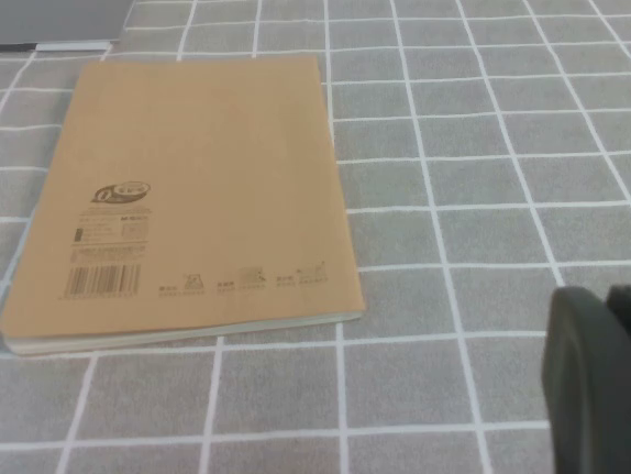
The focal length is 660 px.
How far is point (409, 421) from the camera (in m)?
0.249
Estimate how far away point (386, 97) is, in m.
0.420
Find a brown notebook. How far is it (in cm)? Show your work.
Pixel: (198, 188)
Opposite edges: (35, 212), (339, 178)
Size in pixels = √((339 − 35)² + (212 − 178)²) = 306 px
Physical size ≈ 15.4 cm
Distance from the camera = focal length × physical size / size in pixels = 660 × 15.4 / 306 = 33.2 cm
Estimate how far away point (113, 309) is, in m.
0.290
